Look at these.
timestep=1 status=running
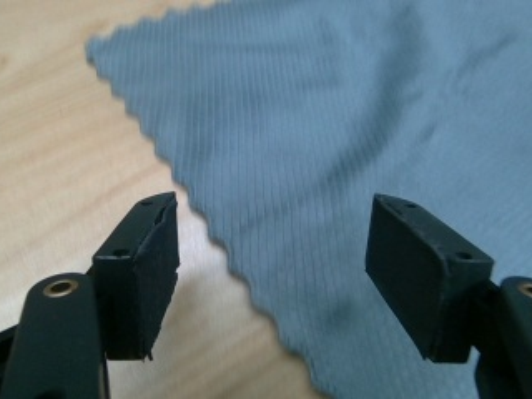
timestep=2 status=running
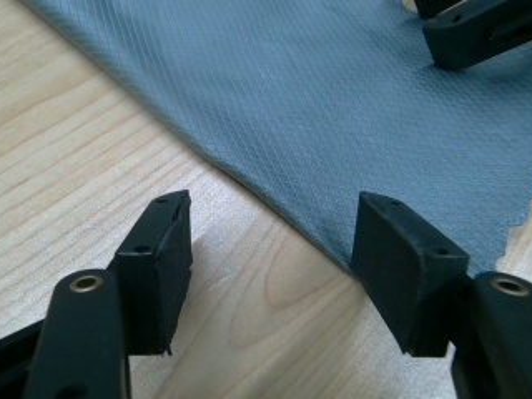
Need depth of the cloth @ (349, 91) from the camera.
144 millimetres.
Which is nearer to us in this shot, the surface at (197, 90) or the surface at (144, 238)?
The surface at (144, 238).
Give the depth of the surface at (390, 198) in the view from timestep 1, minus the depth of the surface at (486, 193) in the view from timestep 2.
-32 millimetres.
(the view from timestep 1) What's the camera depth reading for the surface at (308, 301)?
115 millimetres.
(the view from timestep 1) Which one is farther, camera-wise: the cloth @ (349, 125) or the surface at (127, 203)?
The cloth @ (349, 125).
